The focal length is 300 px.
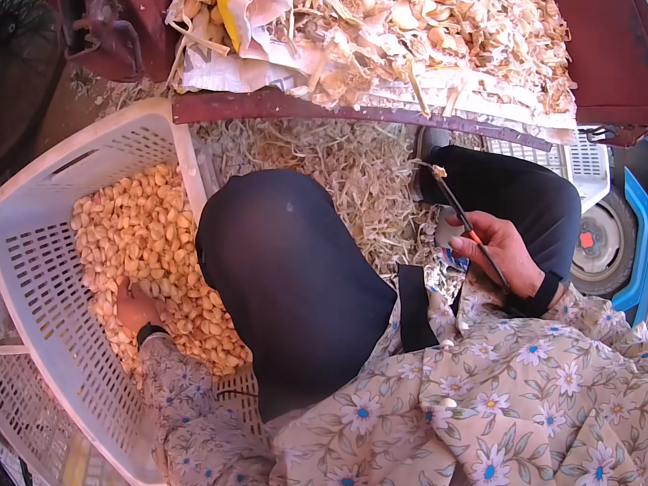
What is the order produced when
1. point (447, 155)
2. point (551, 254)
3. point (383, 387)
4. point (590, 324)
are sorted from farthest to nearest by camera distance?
point (447, 155), point (551, 254), point (590, 324), point (383, 387)

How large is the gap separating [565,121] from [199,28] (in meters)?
0.451

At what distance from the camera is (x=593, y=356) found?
133mm

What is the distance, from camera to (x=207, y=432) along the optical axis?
0.240m

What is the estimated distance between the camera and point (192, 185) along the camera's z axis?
0.882ft

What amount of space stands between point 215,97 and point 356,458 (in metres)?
0.285

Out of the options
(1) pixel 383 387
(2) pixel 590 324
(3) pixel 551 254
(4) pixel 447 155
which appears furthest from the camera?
(4) pixel 447 155

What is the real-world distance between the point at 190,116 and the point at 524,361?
312mm

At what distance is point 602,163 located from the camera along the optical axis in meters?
0.671

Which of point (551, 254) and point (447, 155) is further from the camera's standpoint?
point (447, 155)

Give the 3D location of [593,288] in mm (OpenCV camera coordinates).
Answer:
(1108, 183, 820)

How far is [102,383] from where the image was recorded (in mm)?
376

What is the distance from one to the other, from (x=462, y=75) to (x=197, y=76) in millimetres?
231

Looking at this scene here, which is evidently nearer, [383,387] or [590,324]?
[383,387]

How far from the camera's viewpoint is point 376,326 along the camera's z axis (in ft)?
0.860

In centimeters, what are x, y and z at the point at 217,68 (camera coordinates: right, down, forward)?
(-7.6, -12.1, 16.9)

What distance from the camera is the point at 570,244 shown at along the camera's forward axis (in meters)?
0.321

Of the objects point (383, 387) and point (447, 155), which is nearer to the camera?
point (383, 387)

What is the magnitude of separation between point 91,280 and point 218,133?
15.05 inches

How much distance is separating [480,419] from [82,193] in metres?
0.690

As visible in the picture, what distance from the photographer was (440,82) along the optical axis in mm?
234

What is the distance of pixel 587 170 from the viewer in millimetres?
743

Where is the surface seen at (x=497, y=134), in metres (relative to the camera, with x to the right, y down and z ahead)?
(0.218, -0.140, 0.307)
